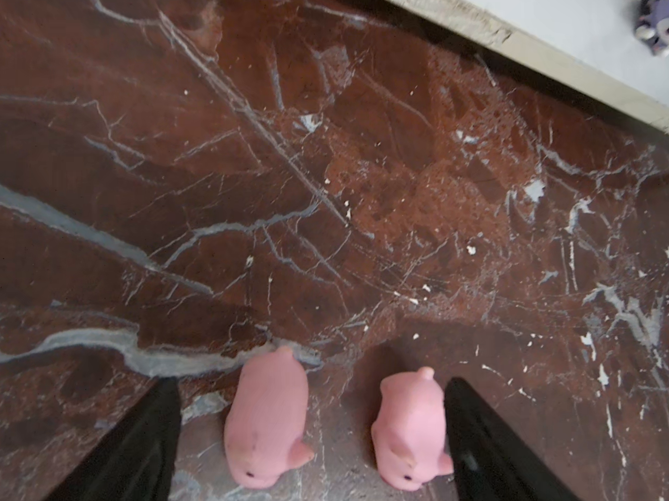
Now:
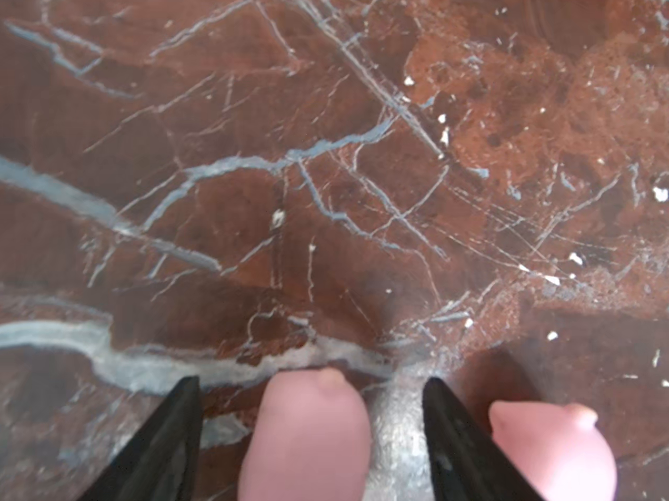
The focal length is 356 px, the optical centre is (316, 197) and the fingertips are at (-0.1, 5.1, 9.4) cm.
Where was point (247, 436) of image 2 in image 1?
[227, 407]
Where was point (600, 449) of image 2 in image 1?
[436, 390]
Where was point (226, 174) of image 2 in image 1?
[218, 233]
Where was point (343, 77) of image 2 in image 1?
[289, 177]
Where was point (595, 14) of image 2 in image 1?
[428, 148]
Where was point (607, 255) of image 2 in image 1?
[444, 286]
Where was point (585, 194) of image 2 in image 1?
[429, 249]
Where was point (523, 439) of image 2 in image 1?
[396, 393]
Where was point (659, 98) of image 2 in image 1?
[466, 195]
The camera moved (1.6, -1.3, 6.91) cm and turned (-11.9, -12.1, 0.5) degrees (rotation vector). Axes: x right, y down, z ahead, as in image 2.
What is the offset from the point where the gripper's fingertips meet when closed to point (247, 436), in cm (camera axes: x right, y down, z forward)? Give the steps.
Match in image 1: (227, 407)
Lens distortion: small
Without the rotation = (227, 407) rotated by (11.9, 12.1, -0.5) degrees = (310, 313)
Shift in y = 313 - 436 = -123 px
Pixels from centre = 313 - 197 = 116 px
Depth = (focal length · move down - pixels from centre · move ahead) / shift = (356 · (-1.3) - 116 · 6.91) / (-123) = (-462.8 - 801.56) / (-123) = -1264.36 / (-123) = 10.3 cm
Right of the camera ≈ -2.0 cm
Down from the camera ≈ 6.5 cm
Offset = (right, down, depth) - fingertips = (-2.0, 6.5, 10.3) - (-0.1, 5.1, 9.4) = (-1.9, 1.4, 0.9) cm
Would closing now pinch that exact spot? maybe
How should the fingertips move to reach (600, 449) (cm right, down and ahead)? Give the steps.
Match in image 1: (436, 390)
Lens distortion: small
Without the rotation = (436, 390) rotated by (11.9, 12.1, -0.5) degrees = (514, 315)
Shift in y = 315 - 449 = -134 px
Pixels from centre = 315 - 197 = 118 px
Depth = (focal length · move down - pixels from centre · move ahead) / shift = (356 · (-1.3) - 118 · 6.91) / (-134) = (-462.8 - 815.38) / (-134) = -1278.18 / (-134) = 9.5 cm
Right of the camera ≈ 7.6 cm
Down from the camera ≈ 6.4 cm
Offset = (right, down, depth) - fingertips = (7.6, 6.4, 9.5) - (-0.1, 5.1, 9.4) = (7.7, 1.3, 0.1) cm
Would closing now pinch that exact spot? no
